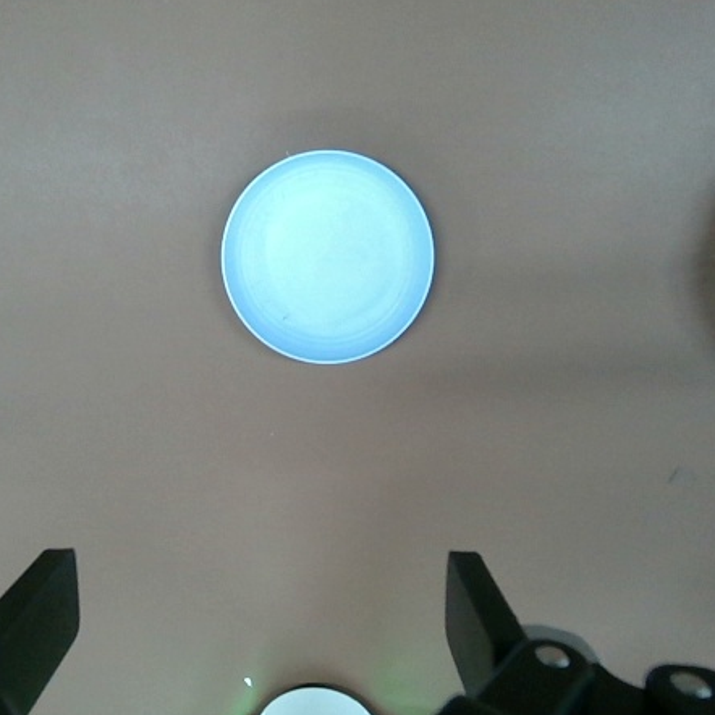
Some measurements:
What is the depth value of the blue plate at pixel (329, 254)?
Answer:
23.8 inches
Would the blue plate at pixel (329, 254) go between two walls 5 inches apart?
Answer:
no
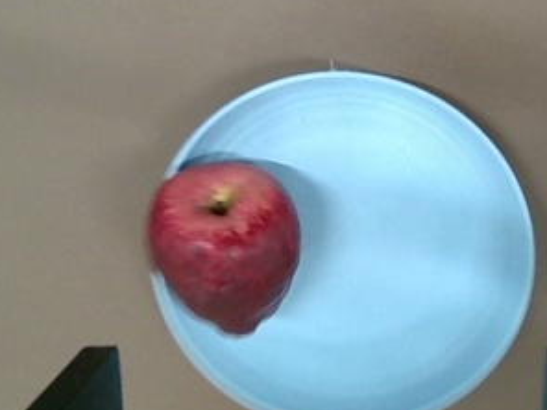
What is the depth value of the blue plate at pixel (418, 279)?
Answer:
15.5 inches
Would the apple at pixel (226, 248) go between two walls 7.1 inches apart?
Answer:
yes
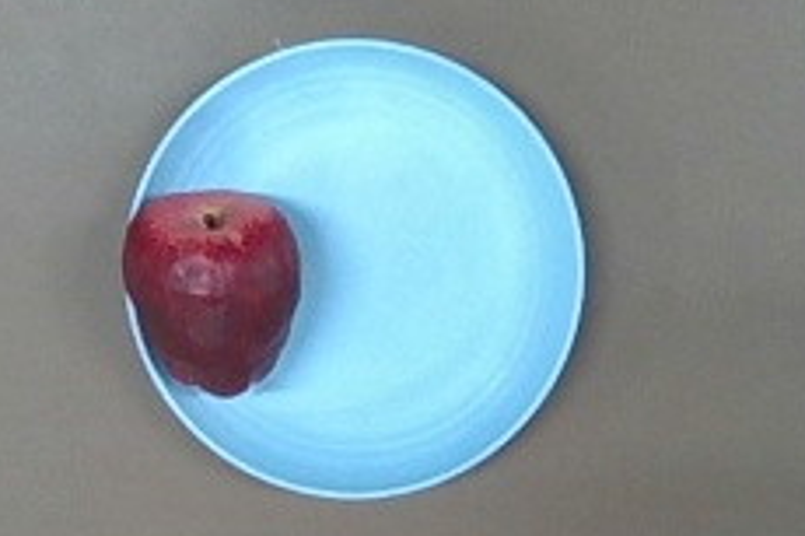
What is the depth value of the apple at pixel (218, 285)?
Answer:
21.6 inches
